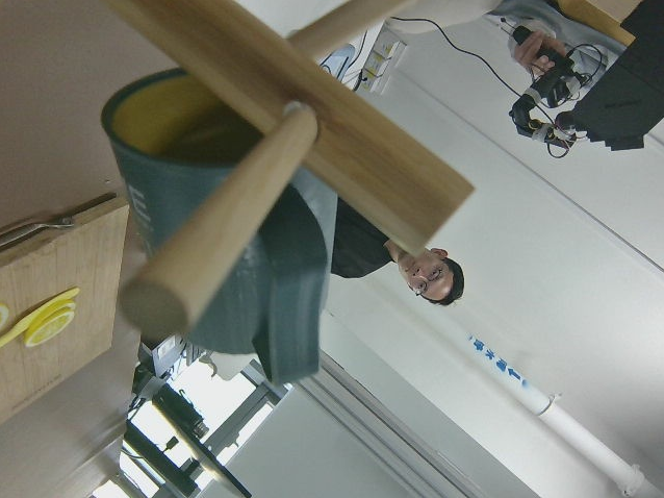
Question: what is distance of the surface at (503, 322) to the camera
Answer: 2.796 m

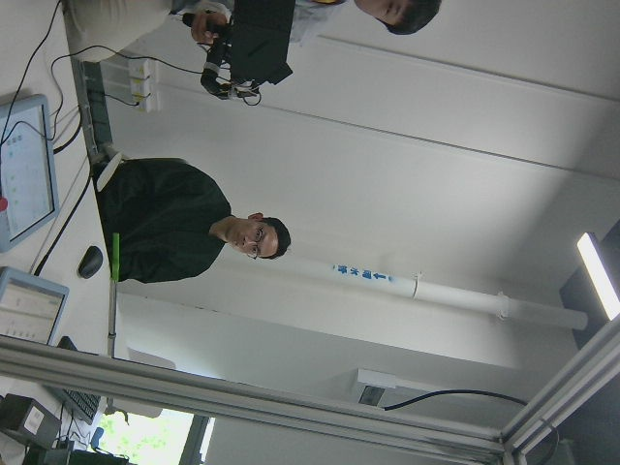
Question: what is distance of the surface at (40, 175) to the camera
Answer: 1.044 m

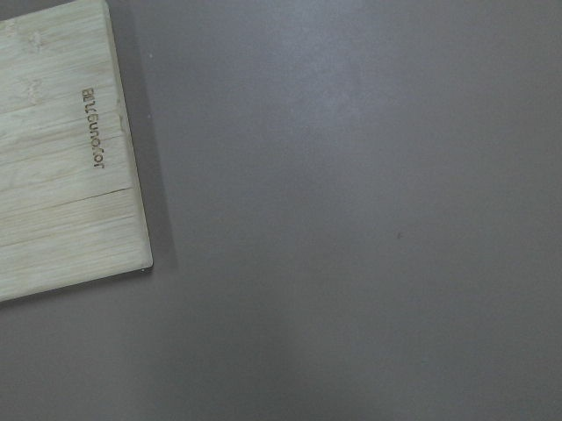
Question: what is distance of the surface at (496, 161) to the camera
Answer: 0.326 m

